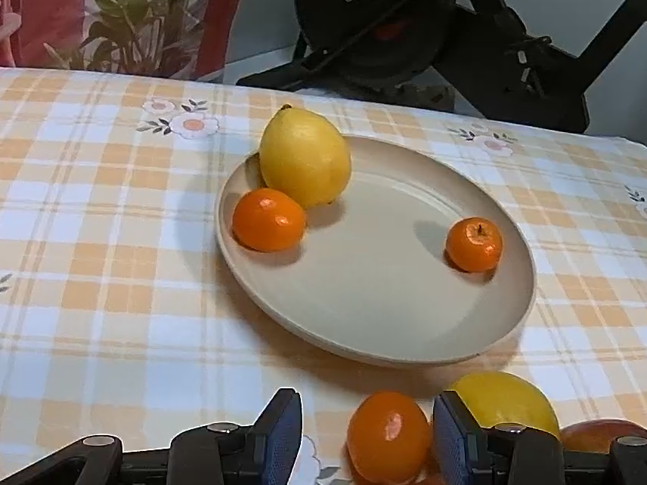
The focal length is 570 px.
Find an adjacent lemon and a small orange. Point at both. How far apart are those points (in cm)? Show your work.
Adjacent lemon: at (301, 148), depth ≈ 32.4 cm
Small orange: at (268, 223), depth ≈ 30.5 cm
Difference in the image plane ≈ 4.8 cm
Depth difference = 32.4 - 30.5 = 1.9 cm
Distance = √(difference in the image plane² + depth difference²) = √(4.8² + 1.9²) = 5.2 cm
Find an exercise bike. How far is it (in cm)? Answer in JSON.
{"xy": [382, 15], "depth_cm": 129.1}
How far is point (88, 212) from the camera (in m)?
0.312
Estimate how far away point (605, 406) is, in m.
0.308
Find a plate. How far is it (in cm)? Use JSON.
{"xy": [369, 288], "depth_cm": 32.5}
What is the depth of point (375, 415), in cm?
23.5
